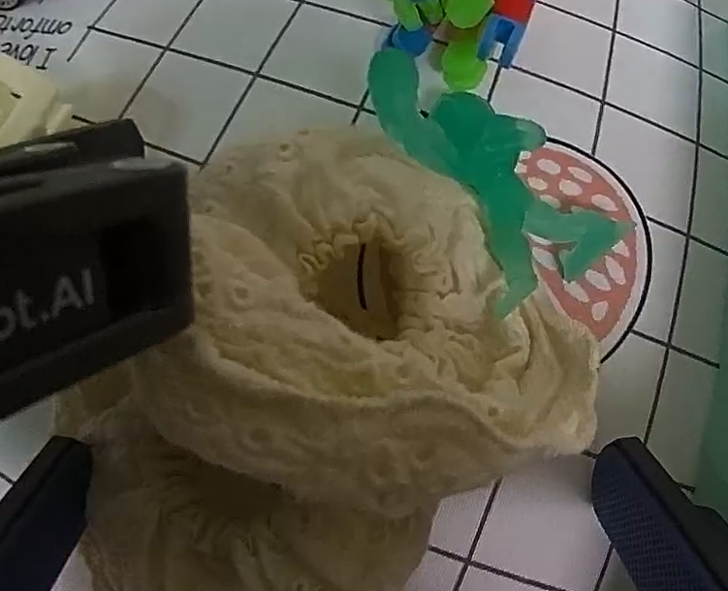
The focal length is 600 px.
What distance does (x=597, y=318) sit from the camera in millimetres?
127

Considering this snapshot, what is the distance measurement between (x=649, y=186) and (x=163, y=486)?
129mm

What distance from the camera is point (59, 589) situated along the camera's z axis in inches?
4.23

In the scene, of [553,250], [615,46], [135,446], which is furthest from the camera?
[615,46]

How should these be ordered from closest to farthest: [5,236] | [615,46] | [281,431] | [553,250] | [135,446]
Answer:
1. [5,236]
2. [281,431]
3. [135,446]
4. [553,250]
5. [615,46]

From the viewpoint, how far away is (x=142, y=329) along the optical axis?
61 mm

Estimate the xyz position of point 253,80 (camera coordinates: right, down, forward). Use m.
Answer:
(-0.029, -0.056, 0.147)

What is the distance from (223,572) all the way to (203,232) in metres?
0.053

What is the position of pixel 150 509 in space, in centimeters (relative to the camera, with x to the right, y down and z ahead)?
(-3.5, 3.5, 8.9)

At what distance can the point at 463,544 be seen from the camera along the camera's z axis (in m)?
0.112

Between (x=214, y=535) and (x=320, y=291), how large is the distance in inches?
1.68

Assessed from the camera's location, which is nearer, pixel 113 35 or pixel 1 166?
pixel 1 166

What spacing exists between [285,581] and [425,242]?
0.192 feet

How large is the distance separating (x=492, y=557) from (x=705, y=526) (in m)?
0.047

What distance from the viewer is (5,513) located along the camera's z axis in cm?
7.5

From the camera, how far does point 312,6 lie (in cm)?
15.5

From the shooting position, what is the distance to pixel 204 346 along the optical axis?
7.5 cm

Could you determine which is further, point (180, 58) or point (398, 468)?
point (180, 58)

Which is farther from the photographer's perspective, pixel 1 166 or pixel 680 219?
pixel 680 219

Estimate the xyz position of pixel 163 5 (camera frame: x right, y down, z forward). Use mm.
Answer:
(-60, -87, 157)

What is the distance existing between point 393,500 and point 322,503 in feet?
0.046

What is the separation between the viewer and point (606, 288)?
129mm

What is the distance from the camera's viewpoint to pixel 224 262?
0.082m
